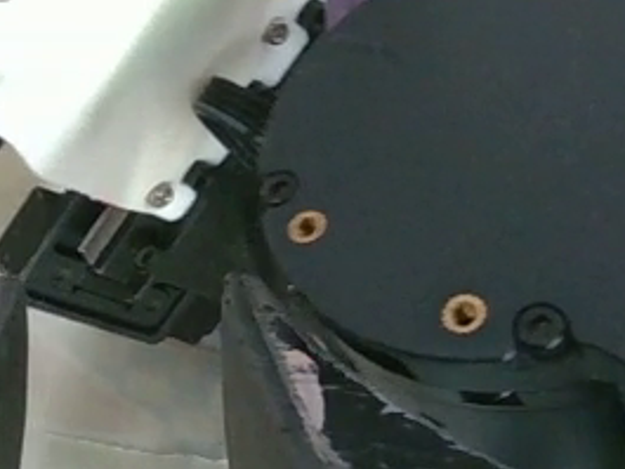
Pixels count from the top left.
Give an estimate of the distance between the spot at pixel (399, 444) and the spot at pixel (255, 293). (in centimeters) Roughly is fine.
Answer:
5
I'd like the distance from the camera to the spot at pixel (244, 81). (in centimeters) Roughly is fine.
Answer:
19
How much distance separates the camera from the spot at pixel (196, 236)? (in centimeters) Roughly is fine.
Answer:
22
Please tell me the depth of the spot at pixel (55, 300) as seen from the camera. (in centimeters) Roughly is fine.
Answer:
23
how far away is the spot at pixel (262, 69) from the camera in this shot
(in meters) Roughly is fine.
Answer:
0.19
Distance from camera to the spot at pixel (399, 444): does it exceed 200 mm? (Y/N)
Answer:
N
